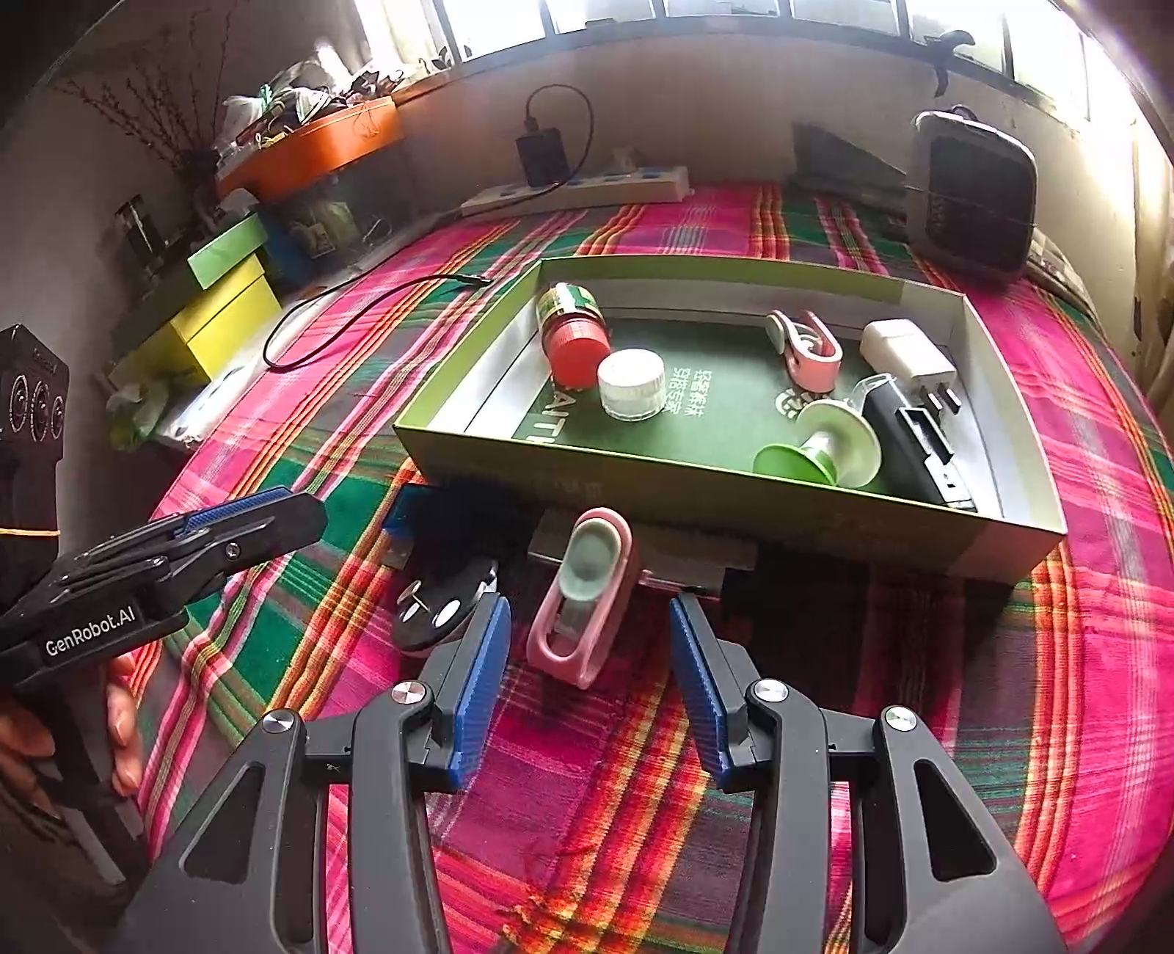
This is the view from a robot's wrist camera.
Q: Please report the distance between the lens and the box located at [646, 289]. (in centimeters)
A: 23.0 cm
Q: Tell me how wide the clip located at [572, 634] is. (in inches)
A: 0.8 in
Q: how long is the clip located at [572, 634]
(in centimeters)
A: 4.7 cm
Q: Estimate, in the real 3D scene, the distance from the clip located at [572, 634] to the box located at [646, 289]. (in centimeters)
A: 19.1 cm
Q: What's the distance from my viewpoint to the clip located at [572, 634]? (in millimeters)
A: 117 mm
